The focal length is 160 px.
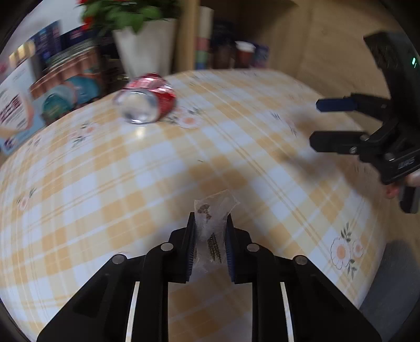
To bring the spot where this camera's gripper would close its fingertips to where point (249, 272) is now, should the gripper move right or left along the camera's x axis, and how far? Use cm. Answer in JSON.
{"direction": "right", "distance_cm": 1.9}

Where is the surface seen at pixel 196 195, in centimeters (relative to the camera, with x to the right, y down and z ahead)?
(-1.2, 2.0, 15.8)

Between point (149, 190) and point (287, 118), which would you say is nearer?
point (149, 190)

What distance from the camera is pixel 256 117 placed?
0.254 m

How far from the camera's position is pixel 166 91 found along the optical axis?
232 mm

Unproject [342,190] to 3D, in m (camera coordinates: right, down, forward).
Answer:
(0.195, 0.022, 0.176)

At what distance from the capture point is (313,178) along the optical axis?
0.601ft

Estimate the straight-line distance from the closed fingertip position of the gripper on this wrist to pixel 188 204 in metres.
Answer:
0.029

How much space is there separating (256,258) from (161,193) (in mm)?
113

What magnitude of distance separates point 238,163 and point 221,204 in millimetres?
81

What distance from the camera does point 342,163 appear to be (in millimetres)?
211

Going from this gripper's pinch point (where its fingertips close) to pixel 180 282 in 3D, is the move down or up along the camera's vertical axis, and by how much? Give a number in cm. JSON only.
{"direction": "down", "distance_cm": 1.7}

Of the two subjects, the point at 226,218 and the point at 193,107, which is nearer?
the point at 226,218

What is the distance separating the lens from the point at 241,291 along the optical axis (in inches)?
4.15

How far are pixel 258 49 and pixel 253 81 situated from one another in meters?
0.310

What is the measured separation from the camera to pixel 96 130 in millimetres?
213

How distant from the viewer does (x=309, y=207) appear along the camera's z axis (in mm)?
157

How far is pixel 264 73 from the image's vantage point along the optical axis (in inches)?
17.87

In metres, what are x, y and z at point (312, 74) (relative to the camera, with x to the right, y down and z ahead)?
(0.459, -0.444, 0.498)

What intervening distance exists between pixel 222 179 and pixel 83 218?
0.158 metres

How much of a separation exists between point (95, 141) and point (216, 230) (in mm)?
215

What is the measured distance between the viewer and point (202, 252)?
0.115m

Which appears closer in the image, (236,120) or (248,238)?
(248,238)

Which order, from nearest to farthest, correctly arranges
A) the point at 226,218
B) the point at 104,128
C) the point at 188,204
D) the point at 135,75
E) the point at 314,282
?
the point at 314,282 → the point at 226,218 → the point at 188,204 → the point at 104,128 → the point at 135,75

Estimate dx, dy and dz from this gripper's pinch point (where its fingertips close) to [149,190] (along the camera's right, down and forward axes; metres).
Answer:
(-0.060, -0.019, 0.026)

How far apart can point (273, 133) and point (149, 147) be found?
0.181 m

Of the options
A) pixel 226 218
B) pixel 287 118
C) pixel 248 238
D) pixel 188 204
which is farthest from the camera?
pixel 287 118
